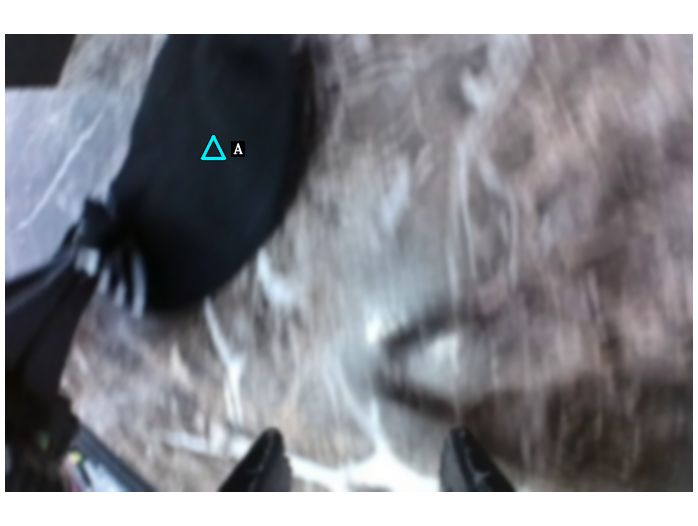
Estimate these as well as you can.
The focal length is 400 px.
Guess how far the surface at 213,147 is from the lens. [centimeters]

10.6 cm

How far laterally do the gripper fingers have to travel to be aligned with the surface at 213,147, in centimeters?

left: 4.5 cm

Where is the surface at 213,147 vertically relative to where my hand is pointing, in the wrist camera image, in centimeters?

up: 7.5 cm

